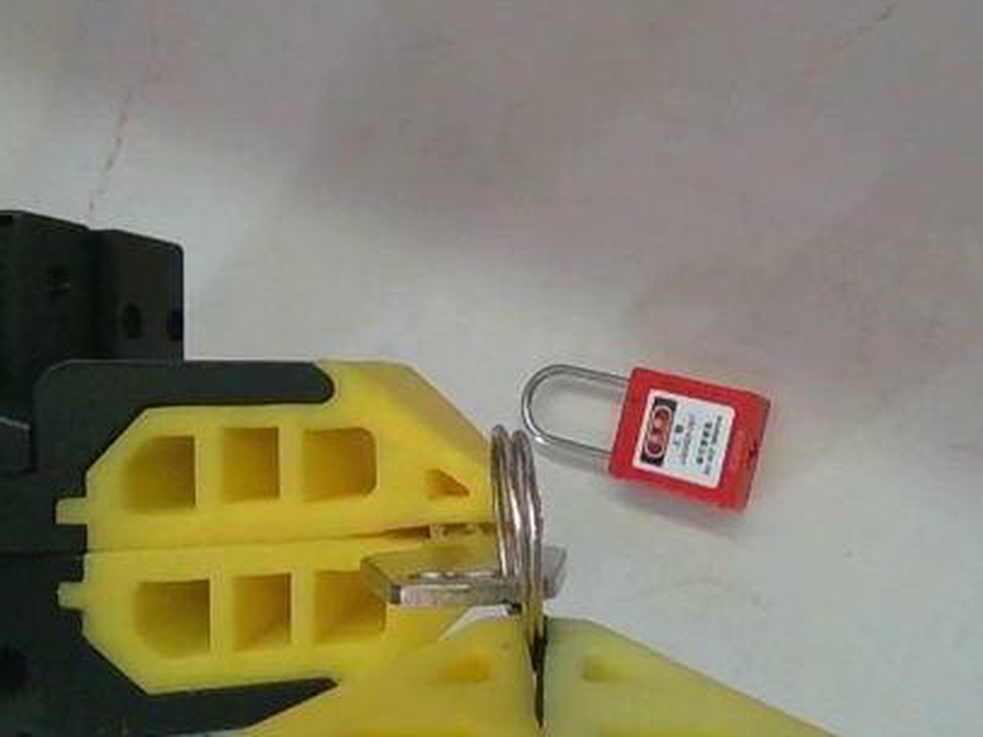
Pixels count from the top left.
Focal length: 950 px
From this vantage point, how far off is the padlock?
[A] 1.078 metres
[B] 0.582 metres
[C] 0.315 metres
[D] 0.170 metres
C

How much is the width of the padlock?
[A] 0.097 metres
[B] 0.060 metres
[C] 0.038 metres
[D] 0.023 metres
C

